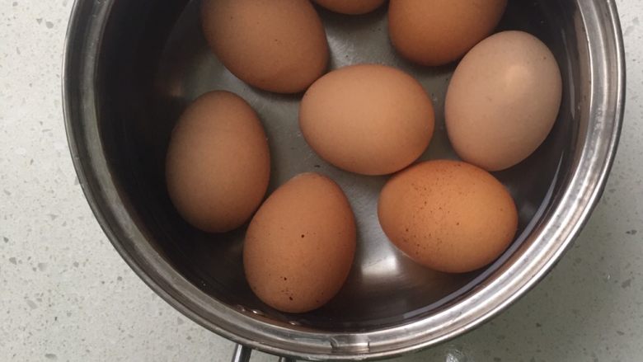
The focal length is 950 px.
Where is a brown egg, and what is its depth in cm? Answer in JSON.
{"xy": [217, 163], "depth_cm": 38.4}
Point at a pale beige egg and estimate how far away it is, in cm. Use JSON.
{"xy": [503, 101], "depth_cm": 36.6}
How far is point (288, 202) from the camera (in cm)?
38.5
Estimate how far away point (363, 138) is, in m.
0.376
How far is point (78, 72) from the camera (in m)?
0.352
